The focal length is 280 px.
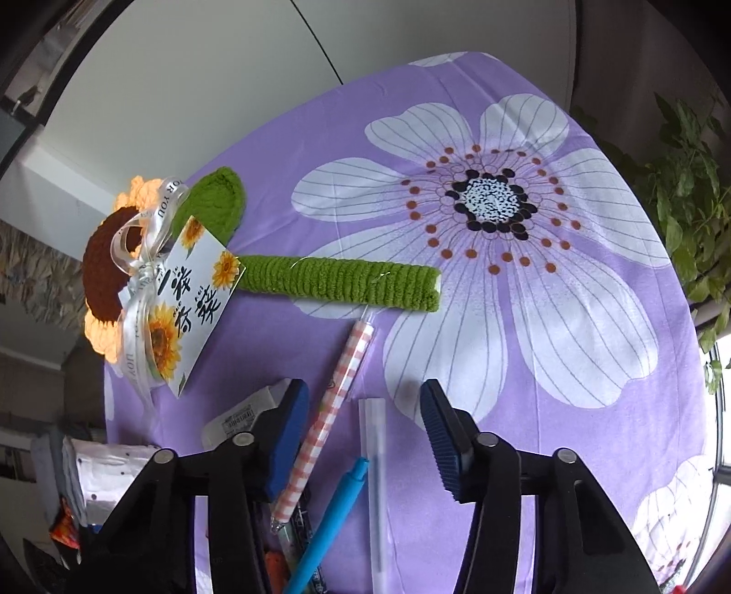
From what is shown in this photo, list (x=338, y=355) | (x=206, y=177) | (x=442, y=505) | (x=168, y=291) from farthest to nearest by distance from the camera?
(x=206, y=177)
(x=168, y=291)
(x=338, y=355)
(x=442, y=505)

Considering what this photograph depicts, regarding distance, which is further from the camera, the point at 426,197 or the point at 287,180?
the point at 287,180

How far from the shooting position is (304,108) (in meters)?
0.24

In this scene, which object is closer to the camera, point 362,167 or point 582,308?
point 582,308

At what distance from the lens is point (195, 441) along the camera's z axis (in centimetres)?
17.2

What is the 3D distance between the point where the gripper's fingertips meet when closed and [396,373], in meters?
0.02

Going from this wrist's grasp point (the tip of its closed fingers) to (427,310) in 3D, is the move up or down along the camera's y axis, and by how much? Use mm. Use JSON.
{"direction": "up", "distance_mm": 37}

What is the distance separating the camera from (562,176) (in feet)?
0.42

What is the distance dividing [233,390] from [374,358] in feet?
0.33

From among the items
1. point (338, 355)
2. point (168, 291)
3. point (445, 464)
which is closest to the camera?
point (445, 464)

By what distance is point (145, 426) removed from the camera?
0.655ft

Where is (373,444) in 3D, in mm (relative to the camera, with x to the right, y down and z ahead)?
(5, 65, 129)

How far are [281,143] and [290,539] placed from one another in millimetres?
314

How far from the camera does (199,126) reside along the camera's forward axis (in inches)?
14.74

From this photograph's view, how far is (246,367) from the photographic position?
0.561ft

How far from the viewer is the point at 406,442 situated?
12.6 cm

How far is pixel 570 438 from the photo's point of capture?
9.7cm

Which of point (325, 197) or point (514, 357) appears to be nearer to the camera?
point (514, 357)

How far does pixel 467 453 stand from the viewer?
7.0 cm

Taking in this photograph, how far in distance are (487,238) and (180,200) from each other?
0.775 ft

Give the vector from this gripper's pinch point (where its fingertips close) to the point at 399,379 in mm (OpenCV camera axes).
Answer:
(17, -3, 7)

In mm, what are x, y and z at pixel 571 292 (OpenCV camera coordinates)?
(107, -10, 115)

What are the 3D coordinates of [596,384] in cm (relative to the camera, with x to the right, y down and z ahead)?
(11.4, 3.5, 9.9)

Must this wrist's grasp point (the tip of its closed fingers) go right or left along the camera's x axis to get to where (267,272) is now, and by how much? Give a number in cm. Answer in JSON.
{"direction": "left", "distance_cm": 5.5}

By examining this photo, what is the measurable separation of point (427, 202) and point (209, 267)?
0.475ft

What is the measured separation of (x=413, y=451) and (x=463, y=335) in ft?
0.20

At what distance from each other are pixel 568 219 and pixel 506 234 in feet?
0.14
